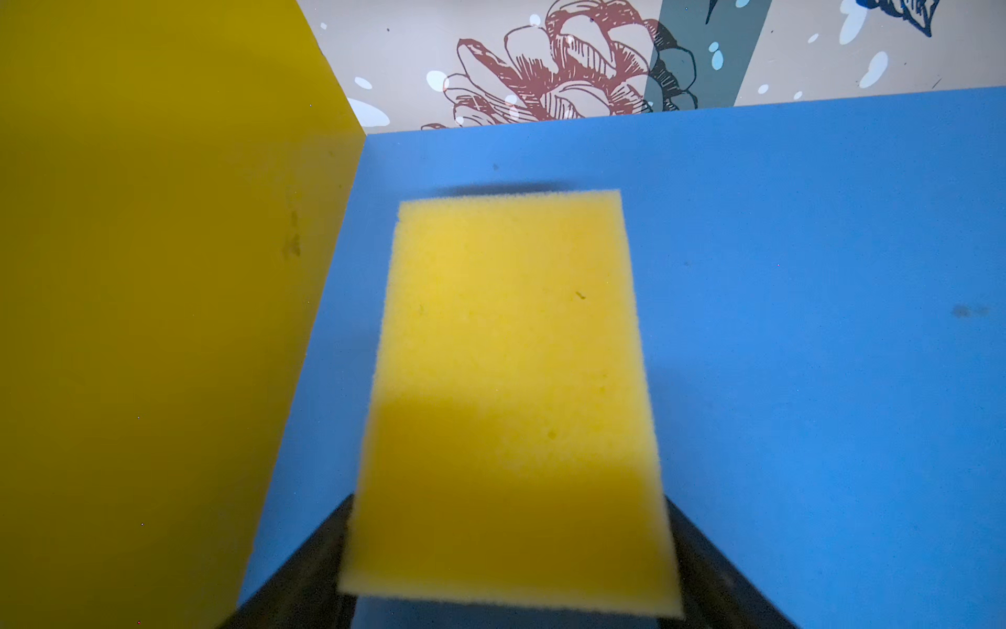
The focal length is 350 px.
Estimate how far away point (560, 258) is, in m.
0.100
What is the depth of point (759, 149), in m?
0.143
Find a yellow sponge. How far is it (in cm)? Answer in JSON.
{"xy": [508, 507], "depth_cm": 7.5}
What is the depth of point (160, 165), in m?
0.082
